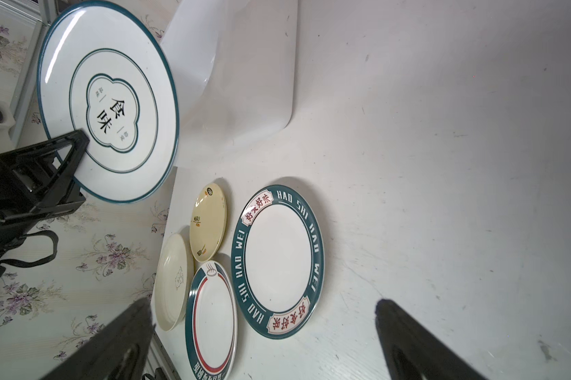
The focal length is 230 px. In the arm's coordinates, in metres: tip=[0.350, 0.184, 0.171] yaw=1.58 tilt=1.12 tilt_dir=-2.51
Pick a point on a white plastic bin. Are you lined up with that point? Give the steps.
White plastic bin: pixel (228, 42)
Going straight down, the gripper lands at: (411, 292)
Error right in the picture ≈ -0.086 m
Error up in the picture ≈ 0.235 m
Picture right, in the arm's axes = (cos(yaw), sin(yaw)) = (cos(1.58), sin(1.58)) = (-0.009, 1.000)
Picture up, in the arm's axes = (-sin(yaw), cos(yaw)) = (-1.000, -0.009)
Move = error right × picture right + error up × picture up = -0.086 × (-0.009, 1.000) + 0.235 × (-1.000, -0.009) = (-0.234, -0.088) m
Target = tip + move = (0.350, 0.184) + (-0.234, -0.088) = (0.116, 0.096) m
Distance to move = √((-0.234)² + (-0.088)²) = 0.250 m
Lined up (within 0.02 m)? 0.250 ≥ 0.02, so no
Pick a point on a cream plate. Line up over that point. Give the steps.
Cream plate: pixel (206, 233)
Going straight down, the gripper lands at: (411, 292)
Error right in the picture ≈ -0.382 m
Error up in the picture ≈ 0.087 m
Picture right, in the arm's axes = (cos(yaw), sin(yaw)) = (cos(1.58), sin(1.58)) = (-0.009, 1.000)
Picture up, in the arm's axes = (-sin(yaw), cos(yaw)) = (-1.000, -0.009)
Move = error right × picture right + error up × picture up = -0.382 × (-0.009, 1.000) + 0.087 × (-1.000, -0.009) = (-0.084, -0.383) m
Target = tip + move = (0.350, 0.184) + (-0.084, -0.383) = (0.266, -0.199) m
Distance to move = √((-0.084)² + (-0.383)²) = 0.392 m
Lined up before moving (within 0.02 m)? 0.392 ≥ 0.02, so no
